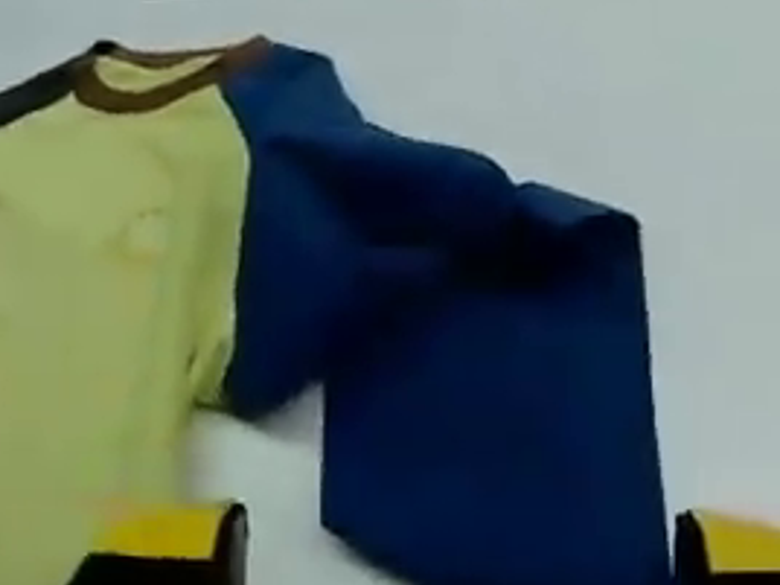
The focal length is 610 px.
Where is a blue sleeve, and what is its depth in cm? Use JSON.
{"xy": [461, 307], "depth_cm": 19.9}
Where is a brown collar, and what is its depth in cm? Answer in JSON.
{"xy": [243, 53], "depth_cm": 31.7}
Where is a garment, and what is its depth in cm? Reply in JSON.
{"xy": [126, 243], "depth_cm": 23.4}
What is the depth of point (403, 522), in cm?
15.2
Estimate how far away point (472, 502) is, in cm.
15.4
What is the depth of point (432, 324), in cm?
19.6
